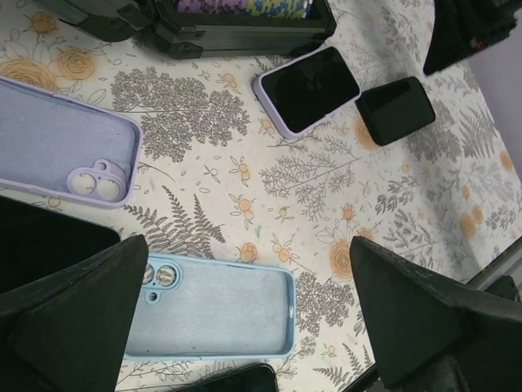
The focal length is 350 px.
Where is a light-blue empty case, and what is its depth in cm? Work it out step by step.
Pixel: (217, 306)
Endpoints: (208, 359), (219, 261)
Apparent span = √((219 - 208)² + (359 - 261)²) = 99 px
True span ≈ 7.6 cm
Distance = focal length · true span / apparent span = 350 · 7.6 / 99 = 26.9 cm
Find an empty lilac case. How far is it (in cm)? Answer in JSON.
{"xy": [17, 131], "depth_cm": 24.3}
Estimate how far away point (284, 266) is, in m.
0.33
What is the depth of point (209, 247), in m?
0.30
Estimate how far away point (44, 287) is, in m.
0.09
